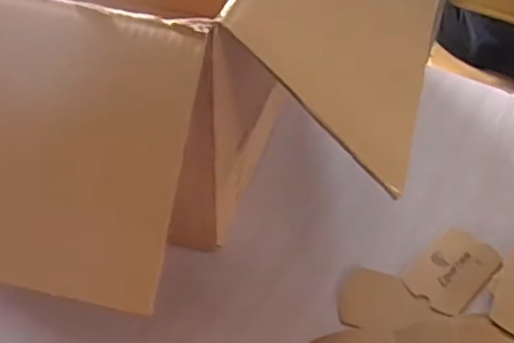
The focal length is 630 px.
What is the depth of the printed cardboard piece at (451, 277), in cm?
55.1
